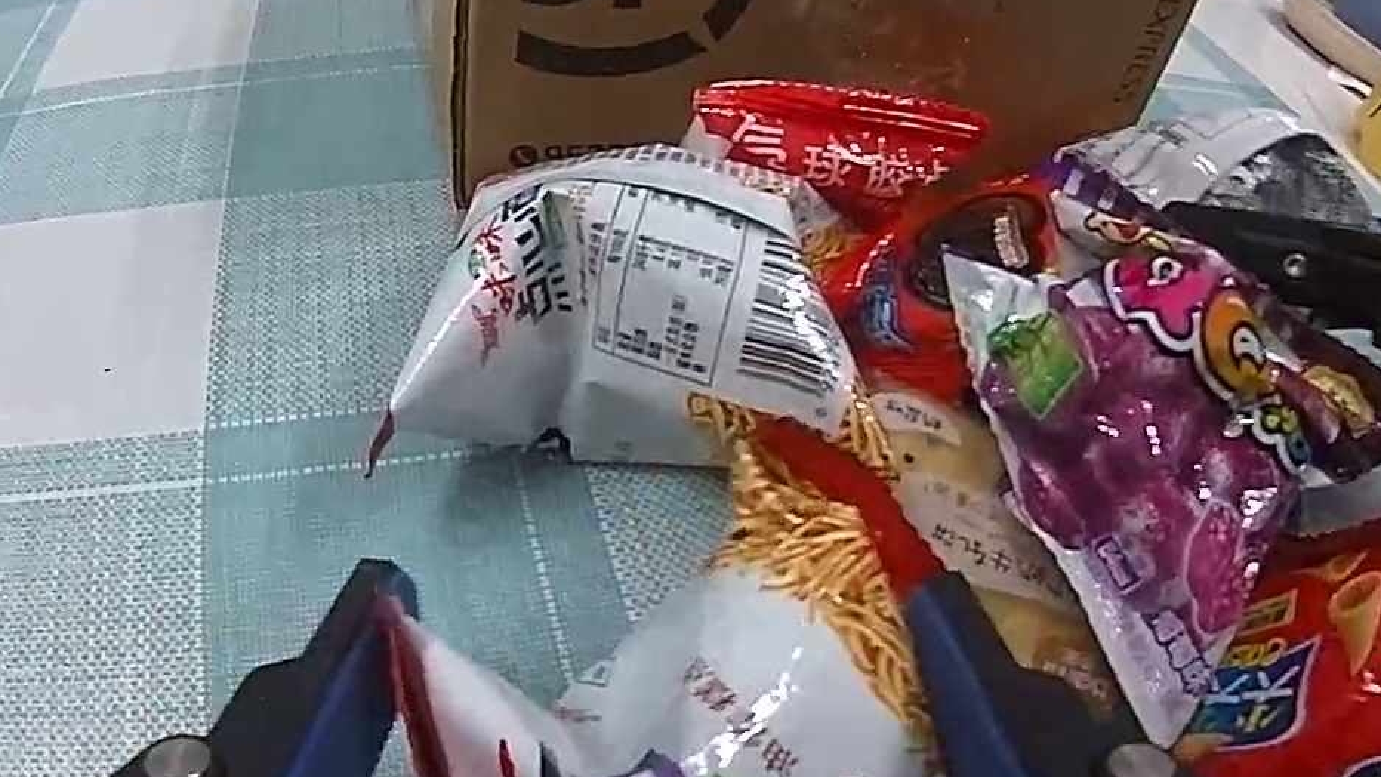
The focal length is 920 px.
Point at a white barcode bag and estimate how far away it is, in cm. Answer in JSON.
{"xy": [625, 338], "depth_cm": 18.1}
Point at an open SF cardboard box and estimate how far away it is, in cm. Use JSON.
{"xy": [835, 12], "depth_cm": 23.7}
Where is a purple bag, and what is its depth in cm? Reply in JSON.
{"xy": [1131, 440], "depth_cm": 16.3}
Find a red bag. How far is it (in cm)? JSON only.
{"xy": [1353, 634], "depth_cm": 12.9}
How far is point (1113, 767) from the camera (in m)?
0.072
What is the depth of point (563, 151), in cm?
25.3
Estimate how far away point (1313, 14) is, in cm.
99.1
